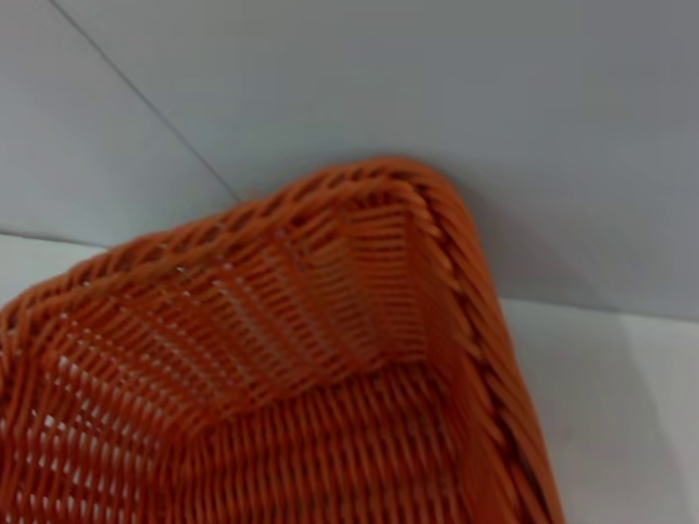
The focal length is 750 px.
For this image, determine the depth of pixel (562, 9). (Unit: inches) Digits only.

6.6

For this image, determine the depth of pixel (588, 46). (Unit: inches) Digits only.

6.9

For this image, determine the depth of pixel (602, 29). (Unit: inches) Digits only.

6.7

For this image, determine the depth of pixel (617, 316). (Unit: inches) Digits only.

11.5

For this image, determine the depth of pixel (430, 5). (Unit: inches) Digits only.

7.0

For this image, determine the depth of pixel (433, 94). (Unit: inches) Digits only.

8.2

